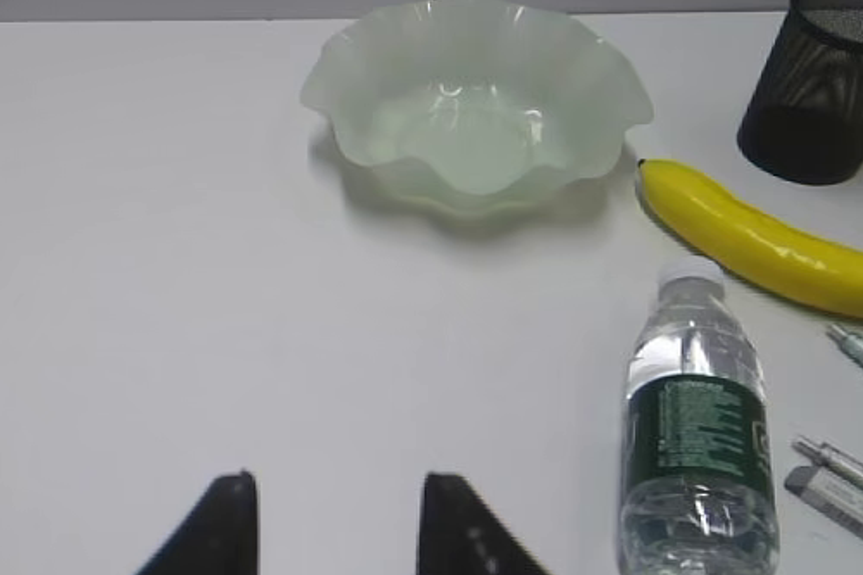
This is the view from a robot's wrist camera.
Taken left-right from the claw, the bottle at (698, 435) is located 0.146 m to the right.
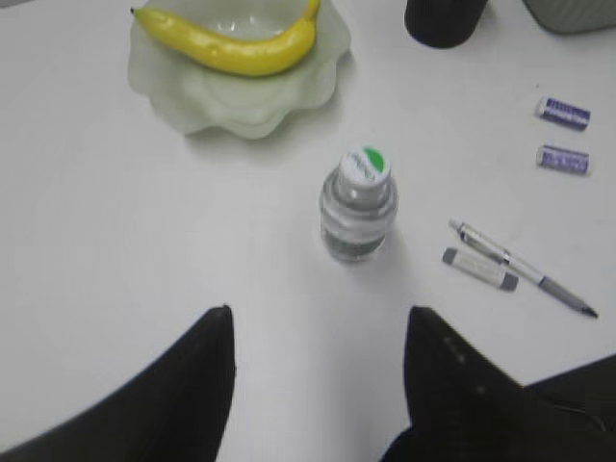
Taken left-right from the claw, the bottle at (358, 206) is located 0.029 m to the right.
